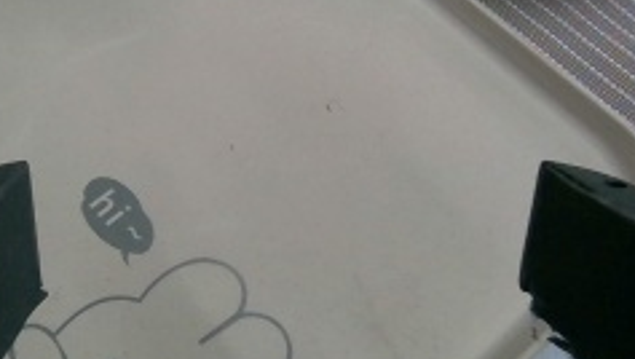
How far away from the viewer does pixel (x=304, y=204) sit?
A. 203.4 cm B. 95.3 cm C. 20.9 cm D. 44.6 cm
C
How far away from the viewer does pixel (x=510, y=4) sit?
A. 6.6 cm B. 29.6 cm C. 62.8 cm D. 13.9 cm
B
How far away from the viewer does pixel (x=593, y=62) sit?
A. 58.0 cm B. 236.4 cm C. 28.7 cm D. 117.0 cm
C
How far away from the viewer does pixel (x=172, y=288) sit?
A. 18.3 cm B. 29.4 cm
A
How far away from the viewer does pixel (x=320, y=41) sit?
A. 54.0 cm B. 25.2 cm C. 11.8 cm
B
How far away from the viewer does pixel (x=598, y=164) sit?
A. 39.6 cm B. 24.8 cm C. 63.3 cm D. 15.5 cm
B
